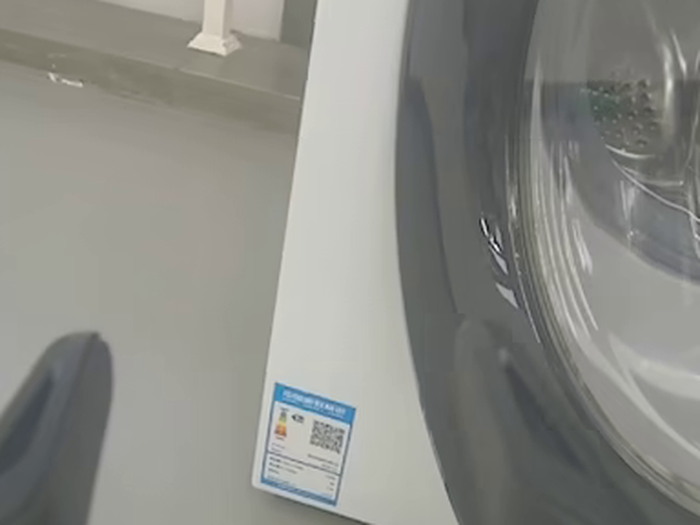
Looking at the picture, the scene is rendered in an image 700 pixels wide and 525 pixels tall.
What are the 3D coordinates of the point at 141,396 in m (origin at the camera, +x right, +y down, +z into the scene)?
(-0.181, 0.116, 0.779)

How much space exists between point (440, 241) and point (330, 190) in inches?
3.32

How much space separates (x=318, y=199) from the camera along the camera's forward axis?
56.1cm

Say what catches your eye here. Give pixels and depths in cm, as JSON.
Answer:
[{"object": "blue label sticker", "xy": [310, 445], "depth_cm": 66.5}]

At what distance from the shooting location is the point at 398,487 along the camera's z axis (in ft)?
2.175

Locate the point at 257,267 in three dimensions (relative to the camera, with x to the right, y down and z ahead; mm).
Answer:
(-100, 6, 972)

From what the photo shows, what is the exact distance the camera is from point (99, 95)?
1304 mm

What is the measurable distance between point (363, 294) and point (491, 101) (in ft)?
0.556

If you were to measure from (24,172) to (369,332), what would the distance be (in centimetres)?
64.7

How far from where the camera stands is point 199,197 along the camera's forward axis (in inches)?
42.65

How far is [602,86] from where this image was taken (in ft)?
1.638

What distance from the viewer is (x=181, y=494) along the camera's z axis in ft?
2.281

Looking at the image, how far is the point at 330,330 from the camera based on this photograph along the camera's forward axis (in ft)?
2.001

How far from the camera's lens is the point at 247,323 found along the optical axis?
88.8cm
